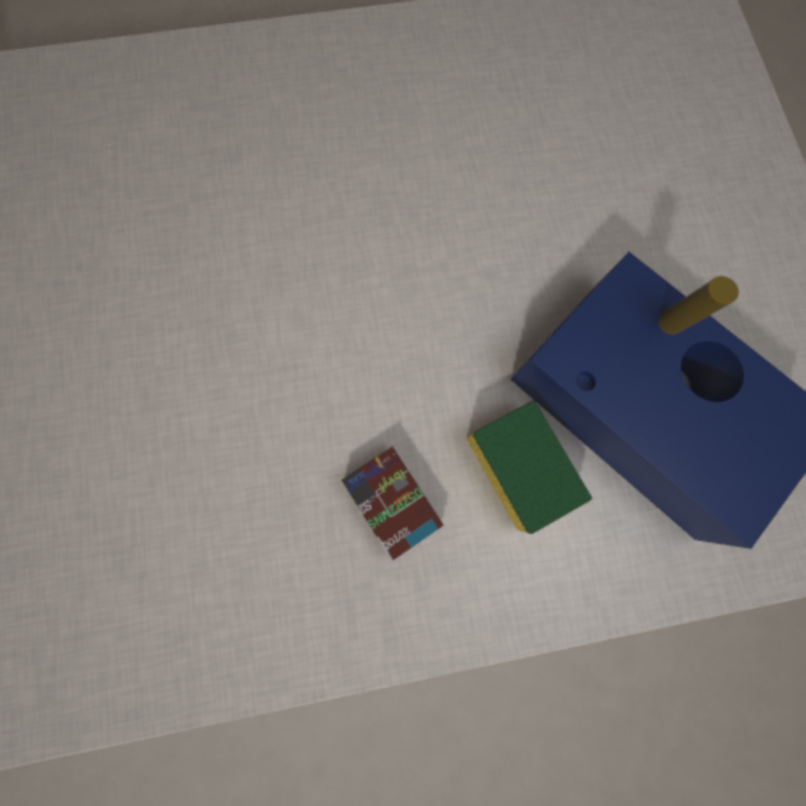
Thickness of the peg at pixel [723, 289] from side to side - 2.1 cm
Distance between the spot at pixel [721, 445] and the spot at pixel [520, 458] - 15.2 cm
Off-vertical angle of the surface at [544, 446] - 90 degrees
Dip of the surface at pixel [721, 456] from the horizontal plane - 0 degrees
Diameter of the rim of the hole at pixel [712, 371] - 5.1 cm
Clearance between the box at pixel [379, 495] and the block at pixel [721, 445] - 12.7 cm
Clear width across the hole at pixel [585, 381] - 1.6 cm
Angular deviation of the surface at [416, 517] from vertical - 90 degrees
